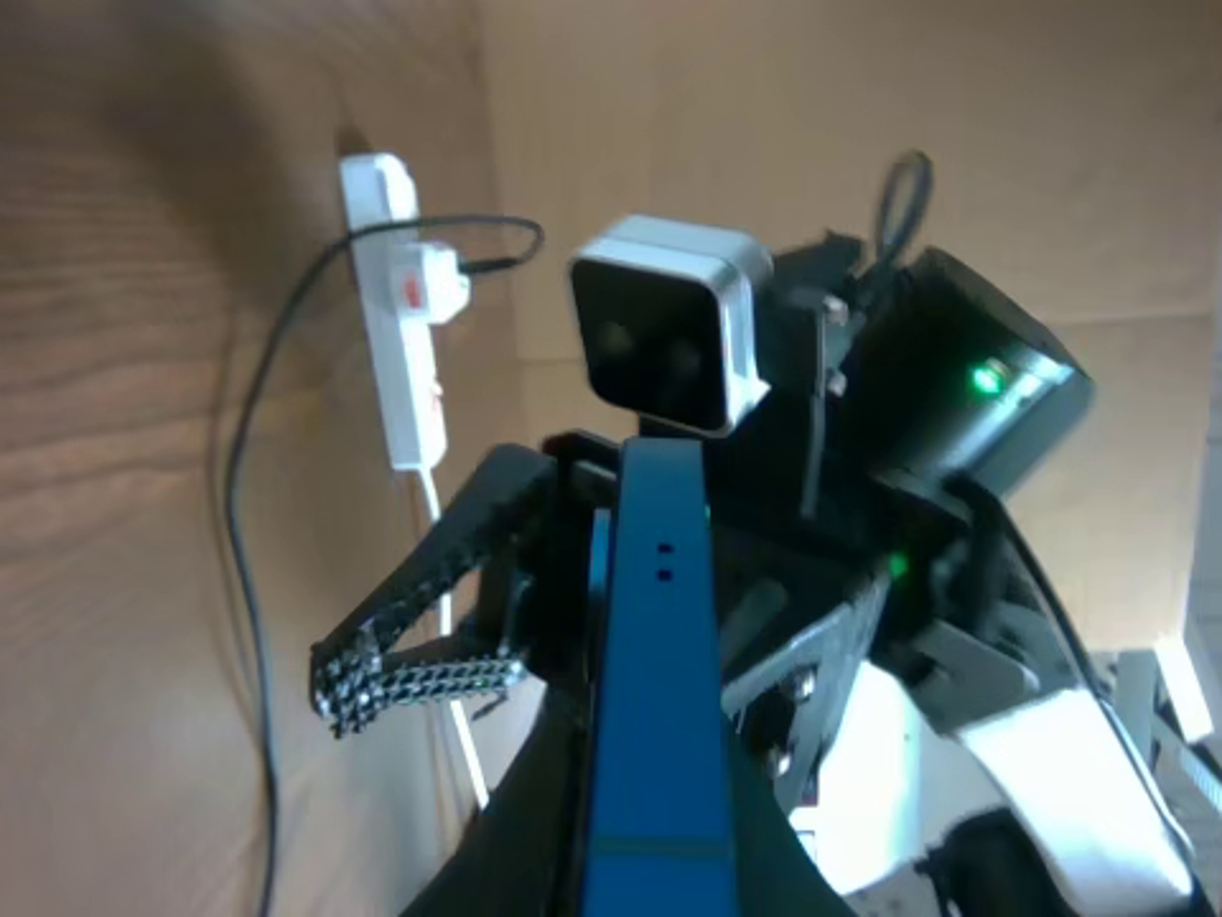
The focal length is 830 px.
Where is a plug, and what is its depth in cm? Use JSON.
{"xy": [426, 276], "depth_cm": 51.0}
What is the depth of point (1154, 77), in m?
0.813
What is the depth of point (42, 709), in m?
0.263
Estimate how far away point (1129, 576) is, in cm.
98.4
